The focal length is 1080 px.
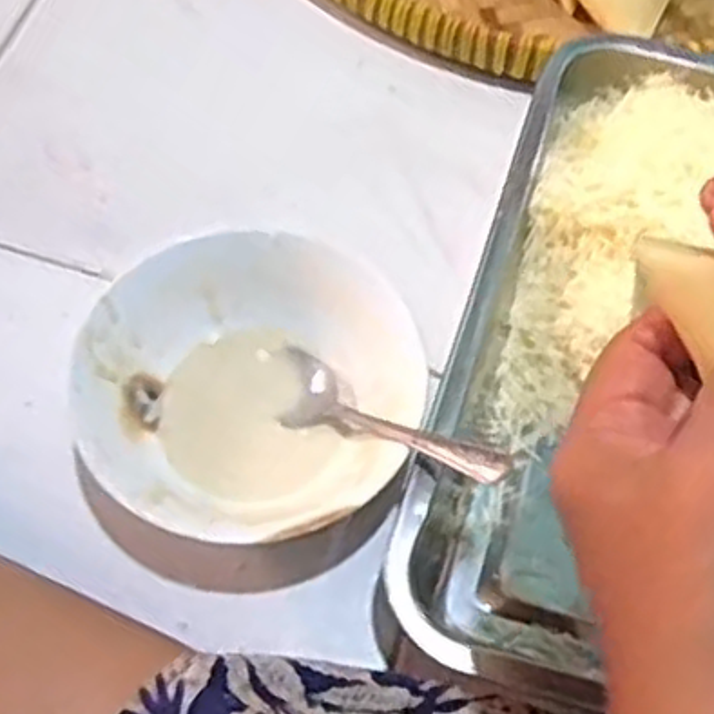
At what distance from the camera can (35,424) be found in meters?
0.499

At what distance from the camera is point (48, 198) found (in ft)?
1.844

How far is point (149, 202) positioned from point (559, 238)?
0.210 metres

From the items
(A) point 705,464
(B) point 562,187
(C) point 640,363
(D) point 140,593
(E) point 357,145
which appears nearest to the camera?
(A) point 705,464

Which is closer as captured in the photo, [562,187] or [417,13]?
[562,187]

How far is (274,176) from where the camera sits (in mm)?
577

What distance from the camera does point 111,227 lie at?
0.557 metres

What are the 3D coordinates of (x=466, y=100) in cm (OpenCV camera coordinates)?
(6.1, -14.1, 60.4)

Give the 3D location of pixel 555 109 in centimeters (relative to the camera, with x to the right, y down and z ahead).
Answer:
(10.5, -13.0, 57.6)

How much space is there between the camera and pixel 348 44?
624 mm

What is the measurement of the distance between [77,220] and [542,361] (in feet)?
0.807

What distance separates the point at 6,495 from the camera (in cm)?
47.7

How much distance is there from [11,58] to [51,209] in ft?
0.319

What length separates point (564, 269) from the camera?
1.699 ft

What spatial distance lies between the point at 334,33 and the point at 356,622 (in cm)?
34.2

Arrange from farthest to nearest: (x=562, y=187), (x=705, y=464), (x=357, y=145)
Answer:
(x=357, y=145), (x=562, y=187), (x=705, y=464)

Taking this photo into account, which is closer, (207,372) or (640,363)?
(640,363)

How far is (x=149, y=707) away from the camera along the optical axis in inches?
13.87

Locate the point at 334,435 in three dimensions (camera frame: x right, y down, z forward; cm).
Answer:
(-1.0, 3.5, 48.3)

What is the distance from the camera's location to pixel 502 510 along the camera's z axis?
1.564 feet

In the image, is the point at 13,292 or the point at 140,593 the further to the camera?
the point at 13,292

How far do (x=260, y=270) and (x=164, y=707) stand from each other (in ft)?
0.705

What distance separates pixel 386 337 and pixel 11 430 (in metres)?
0.177
